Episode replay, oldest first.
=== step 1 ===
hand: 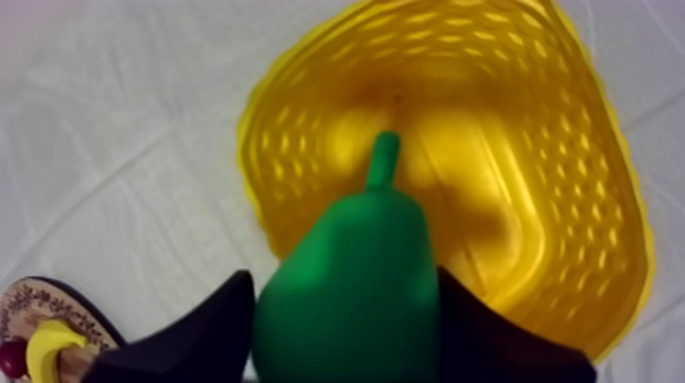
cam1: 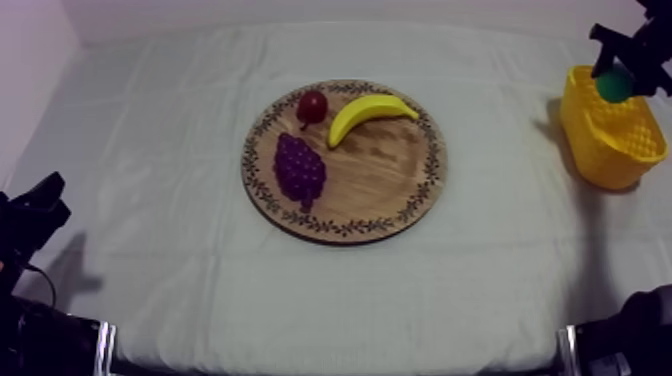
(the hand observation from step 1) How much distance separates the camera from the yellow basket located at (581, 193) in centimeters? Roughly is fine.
Roughly 21 cm
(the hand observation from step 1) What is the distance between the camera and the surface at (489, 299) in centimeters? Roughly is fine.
Roughly 26 cm
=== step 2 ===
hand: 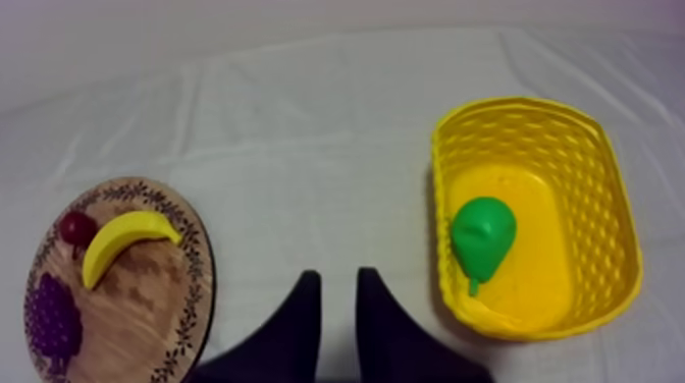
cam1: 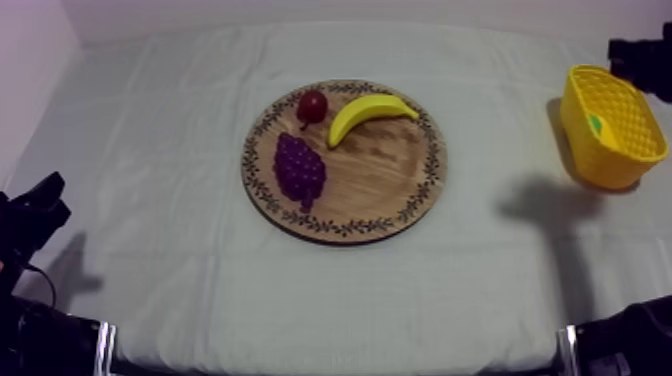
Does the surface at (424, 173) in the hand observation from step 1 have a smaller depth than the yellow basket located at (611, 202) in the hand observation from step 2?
Yes
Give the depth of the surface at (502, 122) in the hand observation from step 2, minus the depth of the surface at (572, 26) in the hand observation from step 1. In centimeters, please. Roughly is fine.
21 cm
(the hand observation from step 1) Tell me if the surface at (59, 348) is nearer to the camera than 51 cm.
Yes
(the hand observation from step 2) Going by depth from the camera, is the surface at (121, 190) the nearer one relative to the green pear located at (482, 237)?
No
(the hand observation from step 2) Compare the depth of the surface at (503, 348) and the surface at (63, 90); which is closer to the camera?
The surface at (503, 348)
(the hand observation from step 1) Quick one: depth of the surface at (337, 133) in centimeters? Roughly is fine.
Roughly 27 cm
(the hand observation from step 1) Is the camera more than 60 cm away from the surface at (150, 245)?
No
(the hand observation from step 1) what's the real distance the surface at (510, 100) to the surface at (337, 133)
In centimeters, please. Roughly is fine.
Roughly 12 cm
